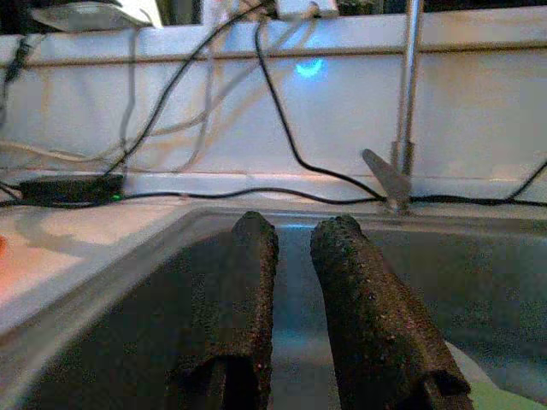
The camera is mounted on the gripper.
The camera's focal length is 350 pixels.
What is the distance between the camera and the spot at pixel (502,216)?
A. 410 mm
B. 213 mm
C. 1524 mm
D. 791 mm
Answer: A
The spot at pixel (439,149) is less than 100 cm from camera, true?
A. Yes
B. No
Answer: A
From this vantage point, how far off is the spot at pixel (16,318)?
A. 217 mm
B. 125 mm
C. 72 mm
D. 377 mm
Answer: A
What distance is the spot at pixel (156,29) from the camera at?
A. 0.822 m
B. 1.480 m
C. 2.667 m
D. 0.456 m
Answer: D
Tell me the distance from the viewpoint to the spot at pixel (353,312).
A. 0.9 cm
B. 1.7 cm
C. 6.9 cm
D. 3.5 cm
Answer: C
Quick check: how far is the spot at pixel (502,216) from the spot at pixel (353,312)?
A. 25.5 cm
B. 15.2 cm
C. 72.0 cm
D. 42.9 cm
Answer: D
